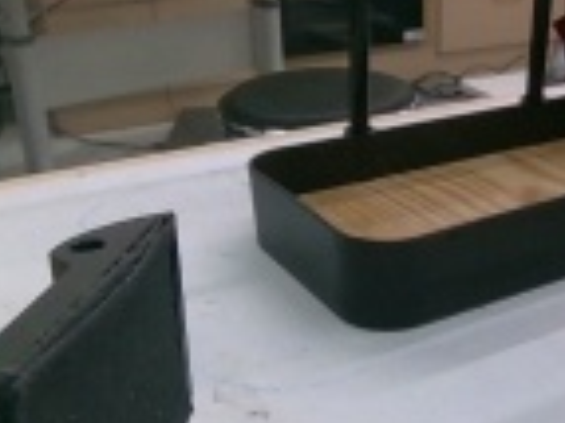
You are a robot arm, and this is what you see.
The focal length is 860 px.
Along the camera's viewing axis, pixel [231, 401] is 23.5 cm out.
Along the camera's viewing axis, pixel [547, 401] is 22.1 cm out.
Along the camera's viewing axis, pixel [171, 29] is 196.0 cm out.
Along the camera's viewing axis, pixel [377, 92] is 136.0 cm out.
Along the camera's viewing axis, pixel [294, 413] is 22.7 cm out.
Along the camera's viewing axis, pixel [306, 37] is 258.7 cm out.
